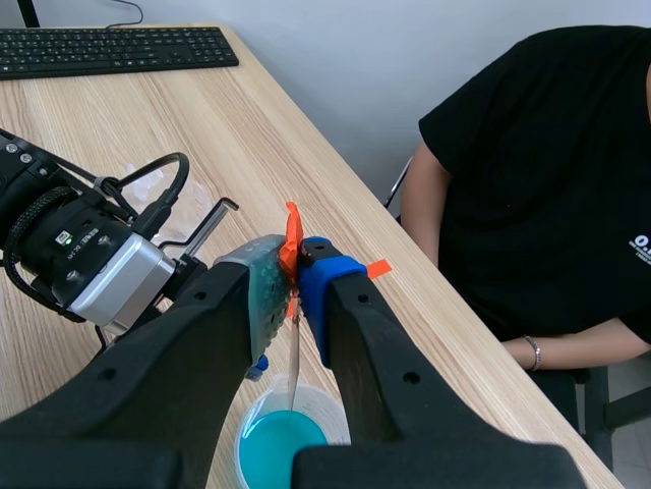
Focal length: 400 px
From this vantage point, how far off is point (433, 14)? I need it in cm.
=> That's 76.0 cm.
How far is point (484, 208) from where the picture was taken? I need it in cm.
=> It's about 66.4 cm away.
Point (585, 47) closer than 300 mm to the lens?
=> No.
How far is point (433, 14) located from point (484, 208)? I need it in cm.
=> Around 39.7 cm, point to point.
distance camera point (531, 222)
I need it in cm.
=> Looks like 61.6 cm.
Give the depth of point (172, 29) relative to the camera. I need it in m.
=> It's 0.748 m away.
